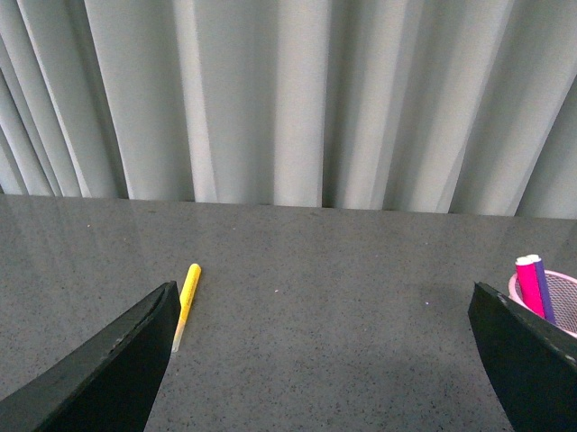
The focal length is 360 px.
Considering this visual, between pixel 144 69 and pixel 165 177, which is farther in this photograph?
pixel 165 177

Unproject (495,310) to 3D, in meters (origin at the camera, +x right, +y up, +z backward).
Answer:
(0.051, -0.022, -0.088)

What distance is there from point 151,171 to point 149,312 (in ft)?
2.036

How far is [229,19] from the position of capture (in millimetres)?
514

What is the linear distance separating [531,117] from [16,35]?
0.784 metres

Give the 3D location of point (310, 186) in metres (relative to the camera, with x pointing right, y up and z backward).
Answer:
(0.039, 0.061, -0.641)

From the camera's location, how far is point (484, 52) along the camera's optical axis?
0.514 meters

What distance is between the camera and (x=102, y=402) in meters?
0.066

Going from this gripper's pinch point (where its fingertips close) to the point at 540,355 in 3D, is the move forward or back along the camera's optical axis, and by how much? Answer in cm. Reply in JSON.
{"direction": "back", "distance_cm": 2.7}

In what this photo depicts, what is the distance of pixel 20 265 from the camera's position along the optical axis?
50.0 centimetres

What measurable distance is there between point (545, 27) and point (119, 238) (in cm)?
71.3

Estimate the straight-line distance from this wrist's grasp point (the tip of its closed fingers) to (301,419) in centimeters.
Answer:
27.7

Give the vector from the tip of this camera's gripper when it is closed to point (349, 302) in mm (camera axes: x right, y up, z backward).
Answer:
(69, -83, -358)

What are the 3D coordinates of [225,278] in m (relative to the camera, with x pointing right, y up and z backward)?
(-0.085, -0.078, -0.489)

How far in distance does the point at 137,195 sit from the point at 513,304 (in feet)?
2.206

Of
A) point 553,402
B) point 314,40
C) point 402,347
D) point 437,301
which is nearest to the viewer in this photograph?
point 553,402

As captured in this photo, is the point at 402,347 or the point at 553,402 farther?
the point at 402,347

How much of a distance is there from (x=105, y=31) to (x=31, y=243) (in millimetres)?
334

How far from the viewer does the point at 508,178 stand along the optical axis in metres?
0.635

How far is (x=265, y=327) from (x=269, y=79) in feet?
1.244

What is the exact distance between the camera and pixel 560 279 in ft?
1.228

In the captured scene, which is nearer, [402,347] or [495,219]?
[402,347]

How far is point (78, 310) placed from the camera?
43.0 cm

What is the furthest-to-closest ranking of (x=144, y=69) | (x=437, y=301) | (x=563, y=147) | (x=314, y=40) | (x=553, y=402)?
(x=563, y=147), (x=144, y=69), (x=314, y=40), (x=437, y=301), (x=553, y=402)

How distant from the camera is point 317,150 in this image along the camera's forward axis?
60.5 centimetres

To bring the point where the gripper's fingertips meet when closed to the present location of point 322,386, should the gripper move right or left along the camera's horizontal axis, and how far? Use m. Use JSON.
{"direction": "right", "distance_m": 0.025}

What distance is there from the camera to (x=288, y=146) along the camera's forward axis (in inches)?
23.78
